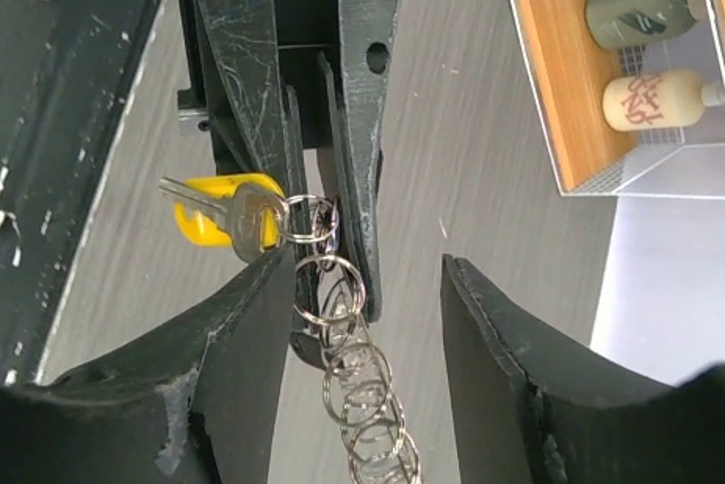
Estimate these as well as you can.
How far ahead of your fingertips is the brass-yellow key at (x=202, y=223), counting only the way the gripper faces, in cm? about 3.4 centimeters
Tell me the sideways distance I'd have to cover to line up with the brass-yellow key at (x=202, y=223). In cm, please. left: 5.2 centimeters
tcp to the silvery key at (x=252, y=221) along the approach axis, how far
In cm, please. about 2.6 centimeters
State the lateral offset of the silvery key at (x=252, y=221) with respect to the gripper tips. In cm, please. left: 3.3 centimeters
